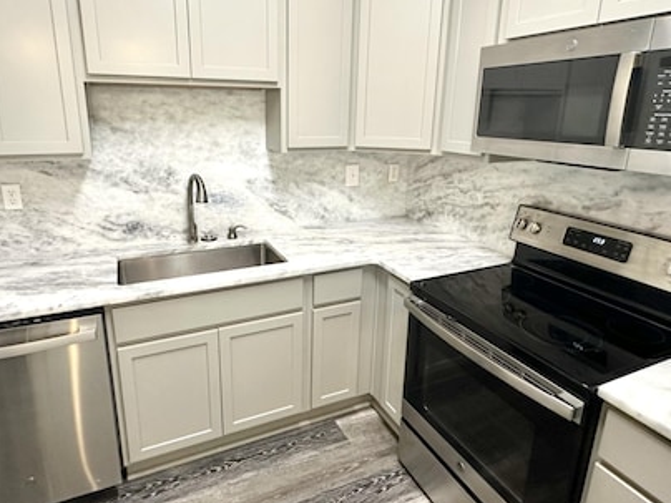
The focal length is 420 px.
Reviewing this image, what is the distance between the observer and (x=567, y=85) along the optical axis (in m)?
1.41

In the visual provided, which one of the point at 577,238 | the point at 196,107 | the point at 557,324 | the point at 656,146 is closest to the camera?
the point at 656,146

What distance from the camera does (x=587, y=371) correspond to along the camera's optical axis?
1.25 metres

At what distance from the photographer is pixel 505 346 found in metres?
1.41

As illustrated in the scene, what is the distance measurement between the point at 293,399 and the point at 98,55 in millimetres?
1807

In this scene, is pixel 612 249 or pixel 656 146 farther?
pixel 612 249

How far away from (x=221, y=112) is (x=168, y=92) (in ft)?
0.92

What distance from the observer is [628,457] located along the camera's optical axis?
115cm

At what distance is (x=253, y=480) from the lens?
2.00m

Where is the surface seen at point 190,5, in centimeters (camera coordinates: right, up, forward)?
(-63, 106, 172)

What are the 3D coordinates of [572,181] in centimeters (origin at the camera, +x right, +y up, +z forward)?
(101, 31, 186)

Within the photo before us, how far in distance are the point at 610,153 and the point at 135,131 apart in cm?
199

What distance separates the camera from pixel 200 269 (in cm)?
225

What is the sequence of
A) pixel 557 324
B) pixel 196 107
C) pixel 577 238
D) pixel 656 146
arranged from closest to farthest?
pixel 656 146 < pixel 557 324 < pixel 577 238 < pixel 196 107

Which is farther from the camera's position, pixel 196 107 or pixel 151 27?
pixel 196 107

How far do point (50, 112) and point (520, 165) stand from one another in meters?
2.09

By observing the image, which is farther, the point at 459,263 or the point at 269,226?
the point at 269,226

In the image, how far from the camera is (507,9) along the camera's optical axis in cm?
167

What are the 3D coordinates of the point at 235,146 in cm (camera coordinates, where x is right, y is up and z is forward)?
(-56, 58, 227)

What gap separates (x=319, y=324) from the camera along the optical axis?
2.13 m

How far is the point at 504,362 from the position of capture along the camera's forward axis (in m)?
1.41

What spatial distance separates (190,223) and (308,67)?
102 centimetres

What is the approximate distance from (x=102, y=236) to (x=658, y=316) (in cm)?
238
